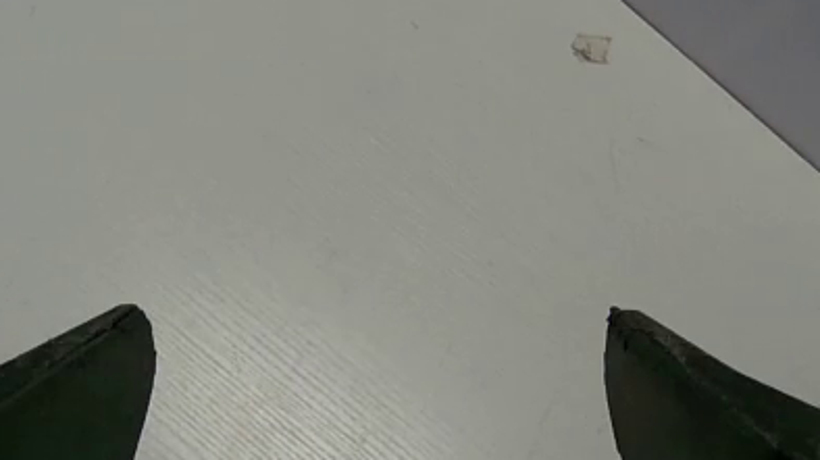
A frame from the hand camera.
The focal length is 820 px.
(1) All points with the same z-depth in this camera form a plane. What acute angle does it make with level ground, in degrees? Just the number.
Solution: 27
